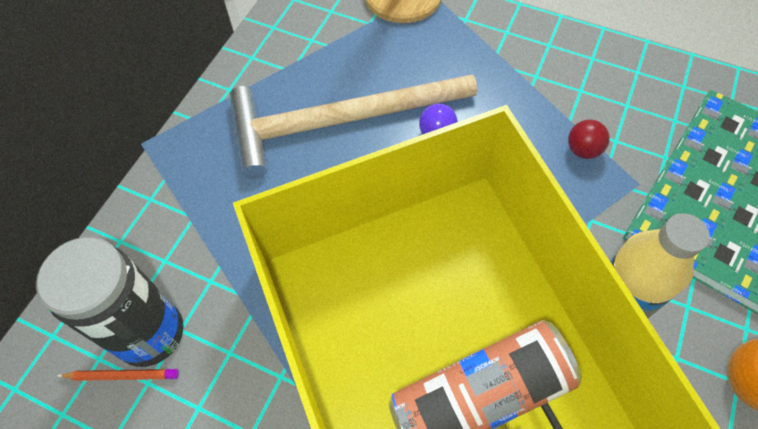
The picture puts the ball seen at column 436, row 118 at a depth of 25.0 inches.
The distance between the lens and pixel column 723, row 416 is 20.8 inches.
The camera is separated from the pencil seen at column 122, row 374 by 21.4 inches.
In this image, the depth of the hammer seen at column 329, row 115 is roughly 26.0 inches.
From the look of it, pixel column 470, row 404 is 16.2 inches from the camera.
